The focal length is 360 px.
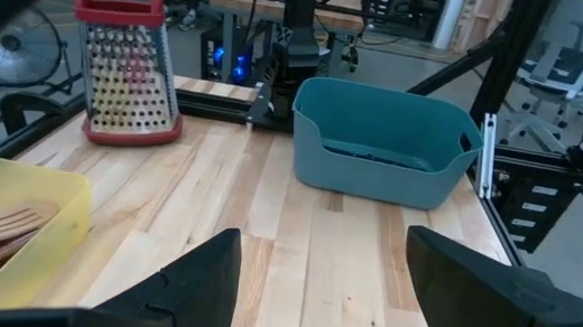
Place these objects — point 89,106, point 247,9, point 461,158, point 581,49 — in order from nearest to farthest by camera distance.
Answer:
1. point 461,158
2. point 89,106
3. point 247,9
4. point 581,49

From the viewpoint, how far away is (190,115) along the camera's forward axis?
723mm

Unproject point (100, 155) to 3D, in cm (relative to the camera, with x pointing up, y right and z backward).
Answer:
(1.3, -30.0, -57.3)

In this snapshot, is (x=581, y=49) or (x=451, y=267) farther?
(x=581, y=49)

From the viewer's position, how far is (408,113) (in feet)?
2.118

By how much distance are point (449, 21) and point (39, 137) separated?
5081mm

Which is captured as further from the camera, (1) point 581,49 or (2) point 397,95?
(1) point 581,49

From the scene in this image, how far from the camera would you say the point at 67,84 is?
2.625m

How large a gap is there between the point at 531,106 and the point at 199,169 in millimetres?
3592

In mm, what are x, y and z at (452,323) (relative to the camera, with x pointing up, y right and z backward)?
(-37, 37, -81)

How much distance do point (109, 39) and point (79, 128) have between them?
186 mm

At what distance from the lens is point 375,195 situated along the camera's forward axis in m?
0.553

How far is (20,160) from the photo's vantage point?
1.746ft

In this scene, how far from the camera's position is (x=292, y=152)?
65.7cm

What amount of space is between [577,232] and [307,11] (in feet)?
7.589

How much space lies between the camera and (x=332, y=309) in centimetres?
38.7

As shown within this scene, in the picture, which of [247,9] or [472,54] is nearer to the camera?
[472,54]

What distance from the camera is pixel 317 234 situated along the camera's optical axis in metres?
0.485

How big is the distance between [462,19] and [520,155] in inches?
181.88

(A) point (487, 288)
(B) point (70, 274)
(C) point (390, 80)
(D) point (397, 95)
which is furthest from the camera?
(C) point (390, 80)

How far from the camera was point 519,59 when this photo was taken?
60.2 cm

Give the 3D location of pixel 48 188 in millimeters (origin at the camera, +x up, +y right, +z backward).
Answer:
(-29, -277, -414)

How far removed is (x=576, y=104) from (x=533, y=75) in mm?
638
